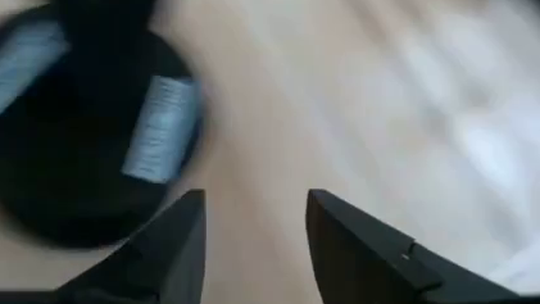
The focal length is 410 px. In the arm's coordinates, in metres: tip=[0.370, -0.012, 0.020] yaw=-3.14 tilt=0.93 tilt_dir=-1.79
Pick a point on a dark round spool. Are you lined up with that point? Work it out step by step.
Dark round spool: pixel (55, 144)
Spot straight below the gripper: (224, 243)
Error right in the picture ≈ -0.057 m
Error up in the picture ≈ 0.018 m
Picture right, in the arm's axes = (cos(yaw), sin(yaw)) = (cos(-3.14), sin(-3.14)) = (-1.000, -0.002)
Picture up, in the arm's axes = (-sin(yaw), cos(yaw)) = (0.002, -1.000)
Move = error right * picture right + error up * picture up = -0.057 * (-1.000, -0.002) + 0.018 * (0.002, -1.000) = (0.057, -0.018) m
New position = tip + move = (0.370, -0.012) + (0.057, -0.018) = (0.427, -0.030) m
Distance to move = sqrt(0.057^2 + (-0.018)^2) = 0.060 m
Lined up (within 0.02 m)? 0.060 >= 0.02, so no
